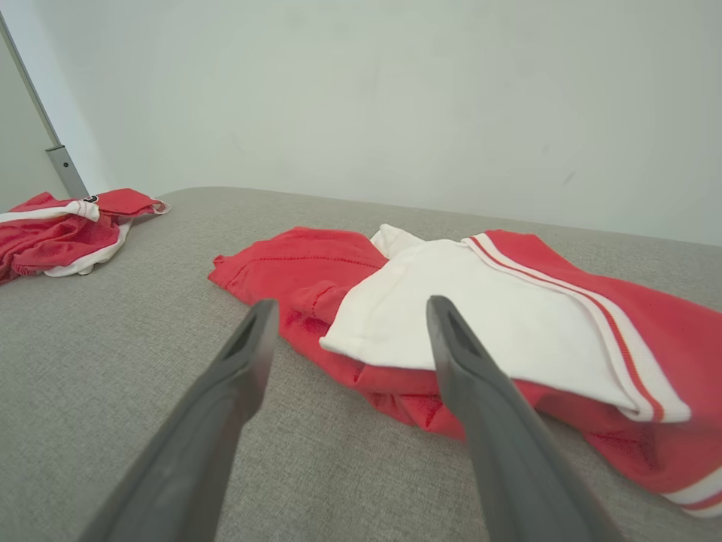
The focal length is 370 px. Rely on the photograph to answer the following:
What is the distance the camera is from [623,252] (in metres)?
0.29

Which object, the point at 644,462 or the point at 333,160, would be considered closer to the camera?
the point at 644,462

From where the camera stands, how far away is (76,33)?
2.689 ft

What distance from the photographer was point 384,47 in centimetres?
52.9

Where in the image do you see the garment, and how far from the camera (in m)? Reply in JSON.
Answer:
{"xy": [561, 324], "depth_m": 0.155}

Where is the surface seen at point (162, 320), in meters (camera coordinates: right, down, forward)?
(-0.144, 0.036, 0.266)

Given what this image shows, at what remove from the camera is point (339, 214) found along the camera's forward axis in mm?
406

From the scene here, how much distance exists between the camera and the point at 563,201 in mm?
500

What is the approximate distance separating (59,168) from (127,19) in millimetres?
433

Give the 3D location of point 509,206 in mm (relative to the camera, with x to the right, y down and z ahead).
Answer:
(217, -93, 539)

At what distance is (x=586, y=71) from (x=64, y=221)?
578 mm

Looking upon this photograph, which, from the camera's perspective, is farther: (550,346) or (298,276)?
(298,276)

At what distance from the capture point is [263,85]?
65.4 centimetres

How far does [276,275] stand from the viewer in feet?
0.78

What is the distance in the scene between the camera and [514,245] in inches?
9.67

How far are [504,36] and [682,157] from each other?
252 millimetres

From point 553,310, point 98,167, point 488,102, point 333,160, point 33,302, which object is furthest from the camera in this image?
point 98,167

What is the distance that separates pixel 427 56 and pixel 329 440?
508 millimetres
